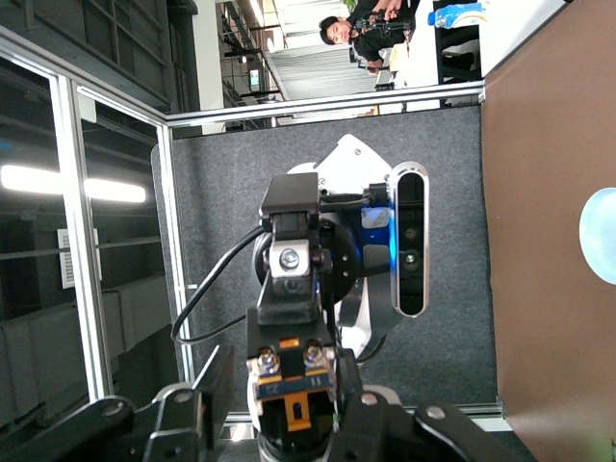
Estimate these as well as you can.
Query: Nearer to camera: the surface at [572, 332], or the surface at [520, 115]?
a: the surface at [572, 332] b: the surface at [520, 115]
Result: a
Query: Can you tell if the surface at [450, 15] is closer to the camera than the surface at [405, 443]?
a: Yes b: No
Result: b
Query: what is distance of the surface at [417, 192] to the camera
a: 264 mm b: 150 mm c: 464 mm d: 85 mm
Result: a
Query: The surface at [448, 177] and the surface at [422, 21]: which one is nearer to the camera?
a: the surface at [448, 177] b: the surface at [422, 21]
Result: a
